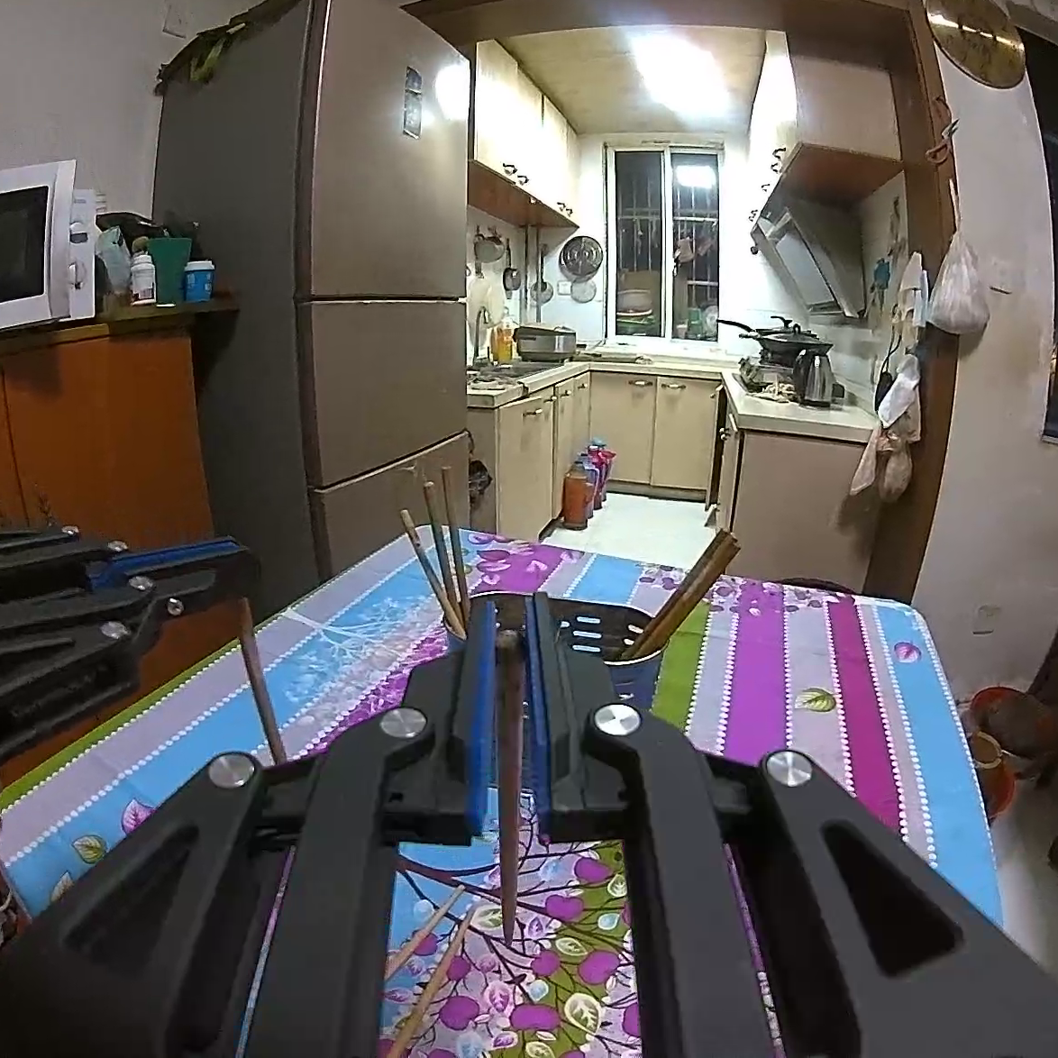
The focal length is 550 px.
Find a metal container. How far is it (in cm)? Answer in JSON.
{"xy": [540, 343], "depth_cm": 311.6}
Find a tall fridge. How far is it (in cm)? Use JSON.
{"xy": [319, 152], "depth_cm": 83.1}
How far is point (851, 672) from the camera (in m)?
0.50
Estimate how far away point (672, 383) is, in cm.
307.2
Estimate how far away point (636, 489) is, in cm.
333.7
